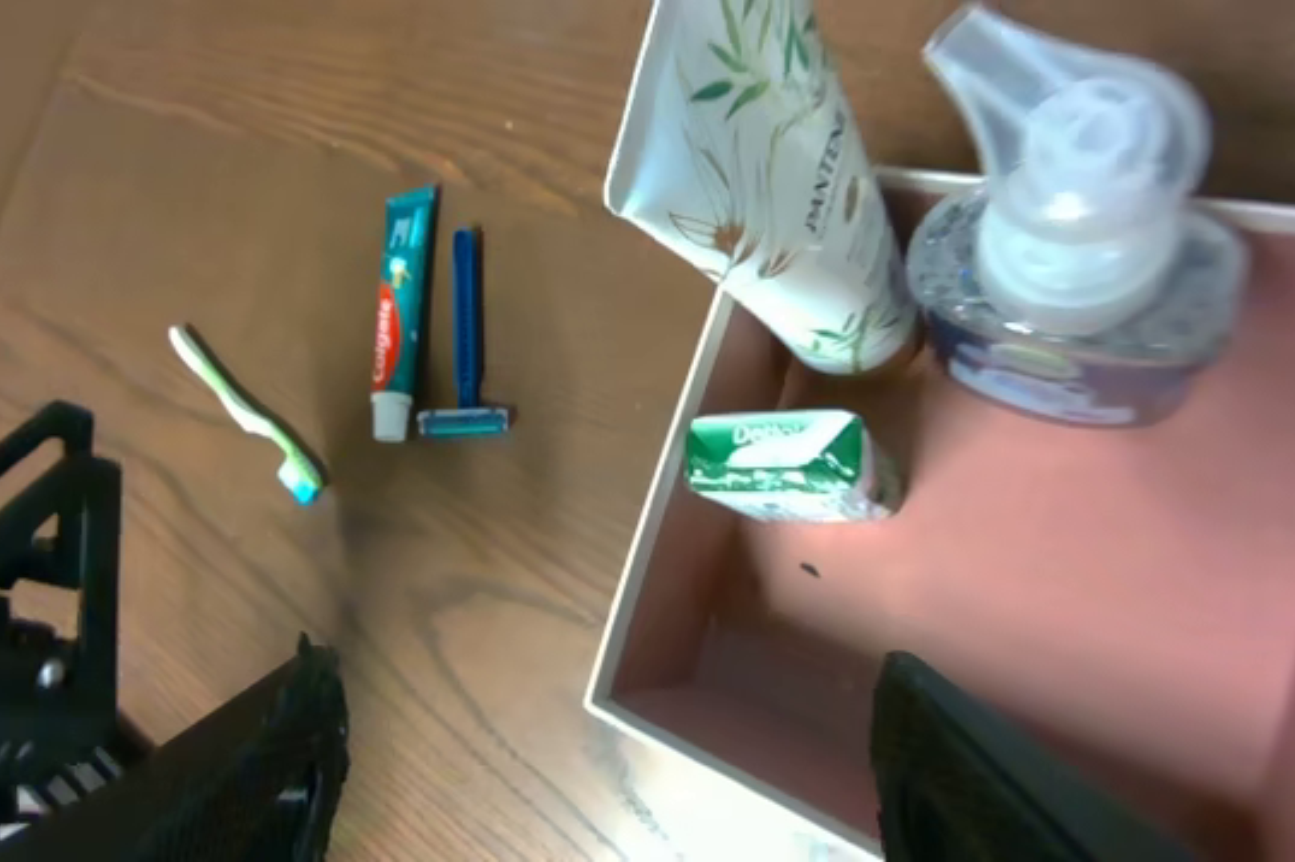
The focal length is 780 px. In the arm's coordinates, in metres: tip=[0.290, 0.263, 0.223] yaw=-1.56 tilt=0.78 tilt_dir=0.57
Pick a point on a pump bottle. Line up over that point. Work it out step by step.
Pump bottle: pixel (1074, 225)
Going straight down, the gripper lands at: (895, 631)
Gap right in the image ≈ 0.062 m
Gap up in the image ≈ 0.088 m
Image right, in the arm's axes = (cos(yaw), sin(yaw)) = (cos(-1.56), sin(-1.56)) = (0.011, -1.000)
Image up, in the arm's axes = (-sin(yaw), cos(yaw)) = (1.000, 0.011)
Move = gap right * image right + gap up * image up = 0.062 * (0.011, -1.000) + 0.088 * (1.000, 0.011) = (0.089, -0.061) m
New position = tip + move = (0.290, 0.263) + (0.089, -0.061) = (0.379, 0.202) m
Distance to move = sqrt(0.089^2 + (-0.061)^2) = 0.108 m
Lined up before moving (within 0.02 m)? 0.108 >= 0.02, so no
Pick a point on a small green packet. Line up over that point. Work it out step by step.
Small green packet: pixel (790, 461)
Going straight down, the gripper lands at: (895, 631)
Gap right in the image ≈ -0.014 m
Gap up in the image ≈ 0.053 m
Image right, in the arm's axes = (cos(yaw), sin(yaw)) = (cos(-1.56), sin(-1.56)) = (0.011, -1.000)
Image up, in the arm's axes = (-sin(yaw), cos(yaw)) = (1.000, 0.011)
Move = gap right * image right + gap up * image up = -0.014 * (0.011, -1.000) + 0.053 * (1.000, 0.011) = (0.053, 0.015) m
New position = tip + move = (0.290, 0.263) + (0.053, 0.015) = (0.343, 0.278) m
Distance to move = sqrt(0.053^2 + 0.015^2) = 0.055 m
Lined up before moving (within 0.02 m)? 0.055 >= 0.02, so no
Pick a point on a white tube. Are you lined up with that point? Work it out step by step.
White tube: pixel (773, 140)
Going straight down, the gripper lands at: (895, 631)
Gap right in the image ≈ 0.005 m, after correcting for the viewing angle (in raw pixels, the point is left of the landing spot)
Gap up in the image ≈ 0.113 m
Image right, in the arm's axes = (cos(yaw), sin(yaw)) = (cos(-1.56), sin(-1.56)) = (0.011, -1.000)
Image up, in the arm's axes = (-sin(yaw), cos(yaw)) = (1.000, 0.011)
Move = gap right * image right + gap up * image up = 0.005 * (0.011, -1.000) + 0.113 * (1.000, 0.011) = (0.113, -0.004) m
New position = tip + move = (0.290, 0.263) + (0.113, -0.004) = (0.403, 0.259) m
Distance to move = sqrt(0.113^2 + (-0.004)^2) = 0.113 m
Lined up (within 0.02 m)? 0.113 >= 0.02, so no
